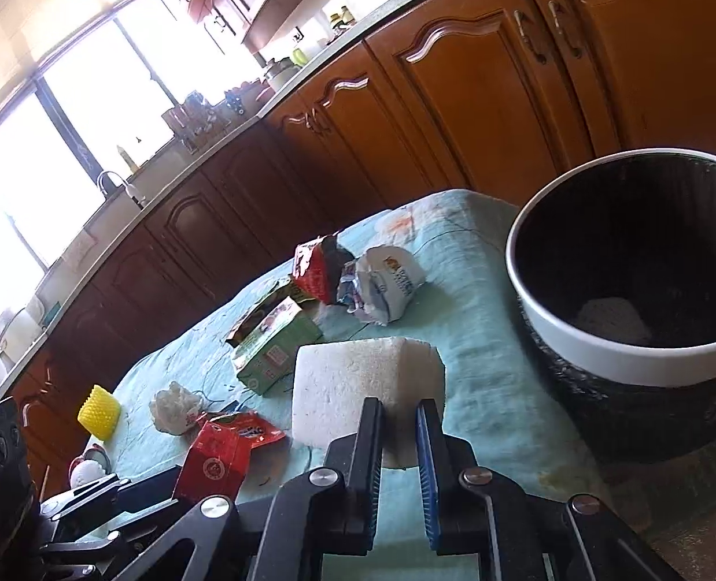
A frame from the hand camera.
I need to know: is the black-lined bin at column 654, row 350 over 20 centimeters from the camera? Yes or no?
no

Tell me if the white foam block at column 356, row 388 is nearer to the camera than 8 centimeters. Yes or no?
no

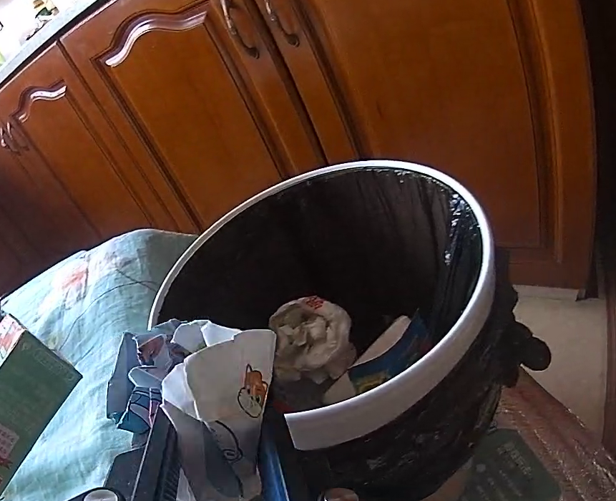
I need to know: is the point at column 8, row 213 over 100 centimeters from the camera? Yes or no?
yes

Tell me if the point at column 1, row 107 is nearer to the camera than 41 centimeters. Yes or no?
no

